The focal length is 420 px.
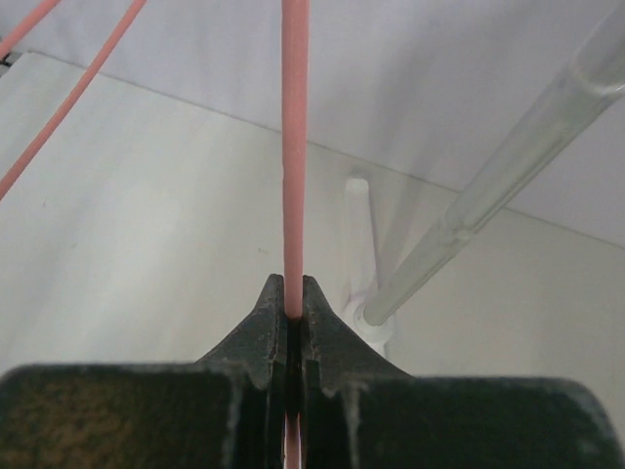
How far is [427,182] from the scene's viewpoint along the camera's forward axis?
577 mm

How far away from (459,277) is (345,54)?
292 millimetres

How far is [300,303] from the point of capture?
0.361 feet

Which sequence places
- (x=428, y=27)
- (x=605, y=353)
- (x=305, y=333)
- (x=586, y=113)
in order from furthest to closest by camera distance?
1. (x=605, y=353)
2. (x=428, y=27)
3. (x=586, y=113)
4. (x=305, y=333)

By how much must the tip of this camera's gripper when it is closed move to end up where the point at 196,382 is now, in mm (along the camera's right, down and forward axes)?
(-3, -6, -117)

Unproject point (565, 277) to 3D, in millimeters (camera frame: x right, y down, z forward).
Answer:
(318, 54, 535)

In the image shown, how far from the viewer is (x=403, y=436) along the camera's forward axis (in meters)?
0.030

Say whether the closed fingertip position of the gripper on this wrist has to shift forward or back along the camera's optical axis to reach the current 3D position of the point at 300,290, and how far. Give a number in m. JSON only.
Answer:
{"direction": "back", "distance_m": 0.036}

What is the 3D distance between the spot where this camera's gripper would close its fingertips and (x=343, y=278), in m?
0.359

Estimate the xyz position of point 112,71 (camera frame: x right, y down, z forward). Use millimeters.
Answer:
(-289, -235, 595)

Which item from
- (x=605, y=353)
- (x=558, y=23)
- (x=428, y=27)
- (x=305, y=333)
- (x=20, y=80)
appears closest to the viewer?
(x=305, y=333)

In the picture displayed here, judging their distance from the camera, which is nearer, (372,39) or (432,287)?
(372,39)

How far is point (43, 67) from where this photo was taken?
0.599m

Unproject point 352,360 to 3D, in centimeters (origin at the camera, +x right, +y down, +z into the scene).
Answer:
(0.7, 2.3, 7.7)

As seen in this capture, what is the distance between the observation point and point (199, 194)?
533 millimetres

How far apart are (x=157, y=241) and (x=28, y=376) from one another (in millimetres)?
495

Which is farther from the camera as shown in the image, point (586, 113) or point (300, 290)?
point (586, 113)

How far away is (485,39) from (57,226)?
19.96 inches

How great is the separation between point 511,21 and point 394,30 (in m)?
0.103

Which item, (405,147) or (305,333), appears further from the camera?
(405,147)

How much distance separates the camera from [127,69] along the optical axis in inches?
22.94

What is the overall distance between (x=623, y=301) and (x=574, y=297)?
6.4cm

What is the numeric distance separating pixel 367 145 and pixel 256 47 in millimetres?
185

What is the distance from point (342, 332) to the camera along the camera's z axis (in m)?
0.093

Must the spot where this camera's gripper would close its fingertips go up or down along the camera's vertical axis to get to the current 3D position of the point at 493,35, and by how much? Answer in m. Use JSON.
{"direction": "up", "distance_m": 0.196}

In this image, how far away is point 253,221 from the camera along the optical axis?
52.4 cm

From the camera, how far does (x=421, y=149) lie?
53.1cm
